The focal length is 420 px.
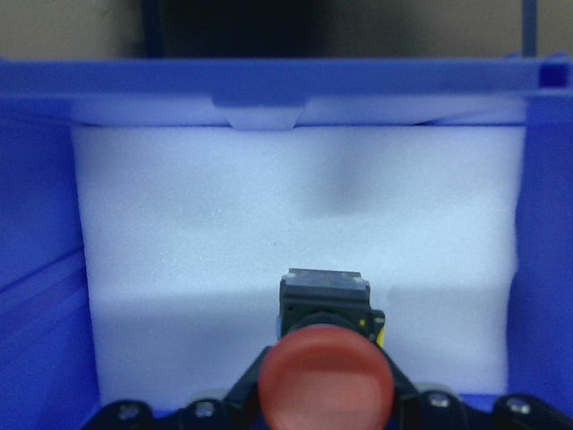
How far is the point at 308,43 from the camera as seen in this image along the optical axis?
26.1 cm

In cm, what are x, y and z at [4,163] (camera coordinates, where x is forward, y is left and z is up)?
(18.3, 12.5, 2.3)

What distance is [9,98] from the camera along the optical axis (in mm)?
129

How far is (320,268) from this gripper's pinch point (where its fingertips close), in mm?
98

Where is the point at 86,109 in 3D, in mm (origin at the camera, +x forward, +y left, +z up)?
(159, 77, 40)

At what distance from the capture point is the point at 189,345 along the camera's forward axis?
25.7 centimetres

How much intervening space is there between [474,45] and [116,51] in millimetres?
226

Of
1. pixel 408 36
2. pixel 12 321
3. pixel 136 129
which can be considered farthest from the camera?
pixel 408 36

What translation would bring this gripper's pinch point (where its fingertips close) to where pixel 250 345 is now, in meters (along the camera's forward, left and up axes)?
(0.100, 0.036, -0.024)

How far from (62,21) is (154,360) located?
0.215 meters

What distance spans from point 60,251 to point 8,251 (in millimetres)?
41

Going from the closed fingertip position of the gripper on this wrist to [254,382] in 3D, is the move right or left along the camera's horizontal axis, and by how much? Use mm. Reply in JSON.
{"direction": "left", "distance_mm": 22}

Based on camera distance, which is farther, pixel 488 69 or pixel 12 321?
pixel 12 321

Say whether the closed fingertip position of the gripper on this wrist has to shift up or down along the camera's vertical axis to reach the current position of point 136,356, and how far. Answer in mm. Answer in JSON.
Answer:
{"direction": "down", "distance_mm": 29}

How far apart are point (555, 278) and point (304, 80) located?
0.190 m

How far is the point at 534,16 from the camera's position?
10.48 inches

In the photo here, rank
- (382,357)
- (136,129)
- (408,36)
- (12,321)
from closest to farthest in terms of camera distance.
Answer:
(382,357) → (12,321) → (136,129) → (408,36)

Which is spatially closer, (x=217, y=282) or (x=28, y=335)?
(x=28, y=335)

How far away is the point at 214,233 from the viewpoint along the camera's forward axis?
250 millimetres

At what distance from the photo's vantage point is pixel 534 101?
0.147m

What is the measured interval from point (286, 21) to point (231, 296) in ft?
0.567

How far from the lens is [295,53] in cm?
26.2

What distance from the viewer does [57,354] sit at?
0.724ft

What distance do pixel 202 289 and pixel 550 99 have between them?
0.654ft

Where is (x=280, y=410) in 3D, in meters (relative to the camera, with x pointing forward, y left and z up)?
(0.127, 0.002, -0.060)

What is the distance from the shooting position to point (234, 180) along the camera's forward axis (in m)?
0.246

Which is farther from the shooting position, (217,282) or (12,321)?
(217,282)
